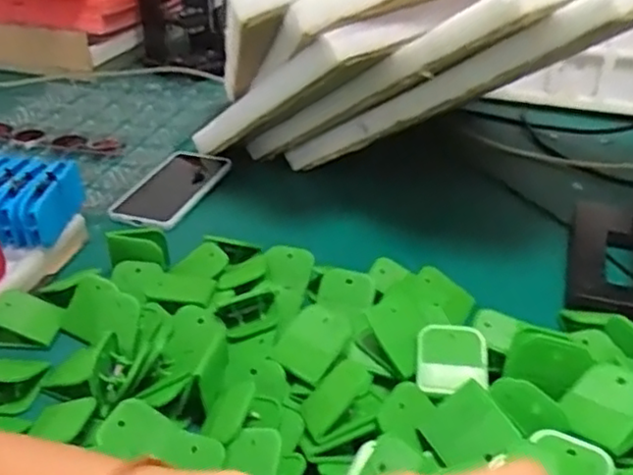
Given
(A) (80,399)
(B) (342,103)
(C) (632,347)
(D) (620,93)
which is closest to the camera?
(A) (80,399)

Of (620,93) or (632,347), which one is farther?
(620,93)

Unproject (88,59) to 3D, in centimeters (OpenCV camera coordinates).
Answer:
(-35.7, -27.6, 106.3)

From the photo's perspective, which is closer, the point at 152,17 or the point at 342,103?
the point at 342,103

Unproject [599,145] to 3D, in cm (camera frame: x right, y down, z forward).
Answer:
(36.7, -11.6, 91.7)

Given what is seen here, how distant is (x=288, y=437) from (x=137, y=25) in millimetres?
908

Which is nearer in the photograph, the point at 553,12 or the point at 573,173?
the point at 553,12

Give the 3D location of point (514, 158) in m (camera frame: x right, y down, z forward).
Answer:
(0.249, -0.097, 0.880)

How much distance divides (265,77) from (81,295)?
0.302m

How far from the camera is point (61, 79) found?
107.5 cm

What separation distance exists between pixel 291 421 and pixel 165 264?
23.6 cm

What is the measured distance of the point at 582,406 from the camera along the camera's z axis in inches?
16.85

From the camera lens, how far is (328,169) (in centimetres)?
82.6

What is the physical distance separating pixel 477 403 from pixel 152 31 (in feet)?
3.075

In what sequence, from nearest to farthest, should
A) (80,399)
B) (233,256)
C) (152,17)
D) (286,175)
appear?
(80,399)
(233,256)
(286,175)
(152,17)

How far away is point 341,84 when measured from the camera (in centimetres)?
68.7

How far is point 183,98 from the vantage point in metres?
1.059

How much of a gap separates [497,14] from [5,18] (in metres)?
0.871

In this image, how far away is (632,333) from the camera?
1.716 feet

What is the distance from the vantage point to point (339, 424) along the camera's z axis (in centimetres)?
42.1

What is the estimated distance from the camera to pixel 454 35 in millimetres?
569

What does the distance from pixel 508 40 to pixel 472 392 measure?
0.300 m

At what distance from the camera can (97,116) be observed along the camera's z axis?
99.9 centimetres
